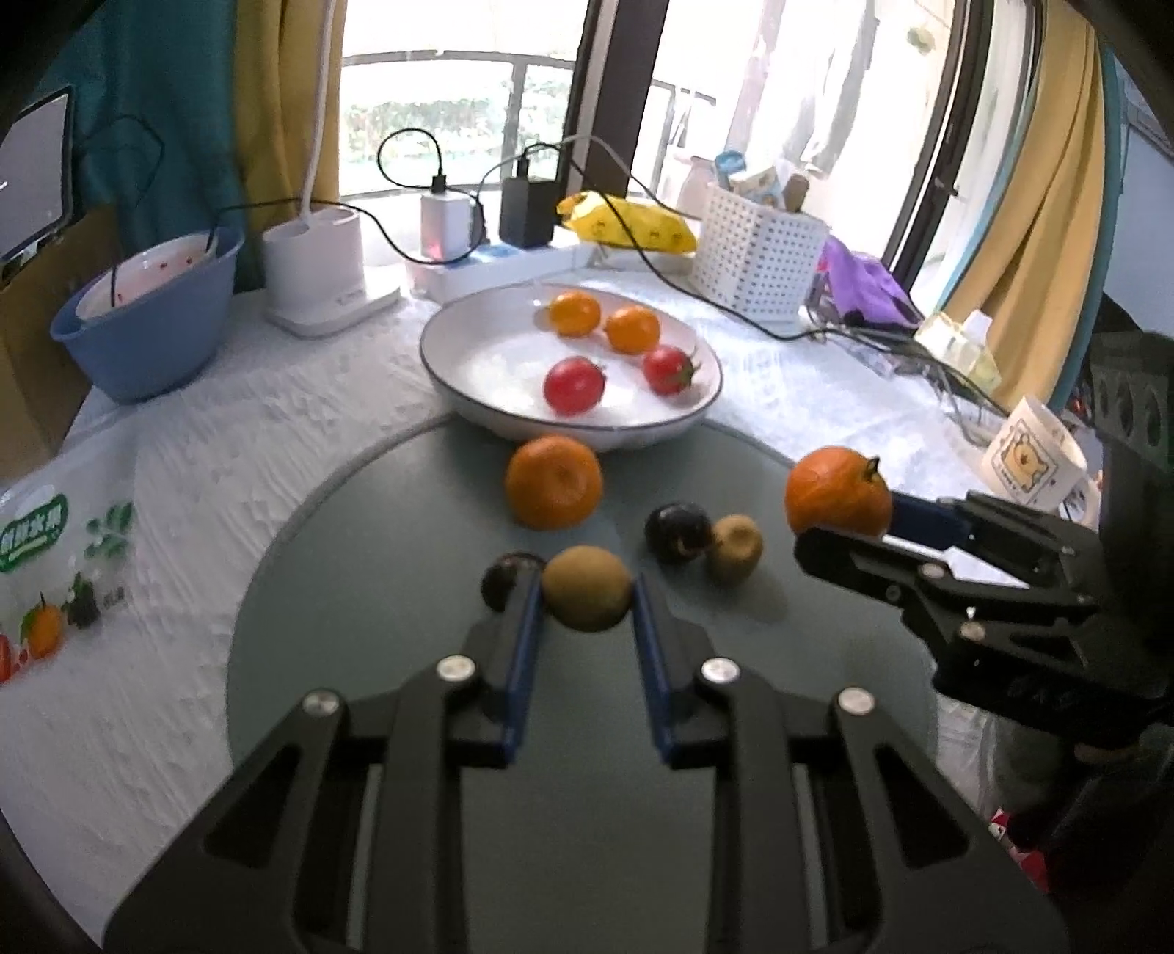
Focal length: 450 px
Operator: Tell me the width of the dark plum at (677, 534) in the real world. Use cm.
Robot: 2.8 centimetres or so.
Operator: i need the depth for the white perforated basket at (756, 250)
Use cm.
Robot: Its depth is about 33.7 centimetres.
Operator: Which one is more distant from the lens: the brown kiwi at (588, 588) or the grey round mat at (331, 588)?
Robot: The grey round mat.
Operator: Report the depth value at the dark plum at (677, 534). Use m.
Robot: About 0.177 metres from the camera.
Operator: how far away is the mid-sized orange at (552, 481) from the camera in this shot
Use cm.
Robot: 17.3 centimetres.
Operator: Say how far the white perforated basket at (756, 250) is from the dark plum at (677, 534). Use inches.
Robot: Looks like 11.6 inches.
